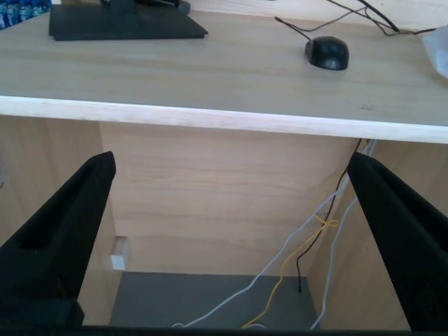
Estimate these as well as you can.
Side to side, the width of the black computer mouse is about 2.2 inches.
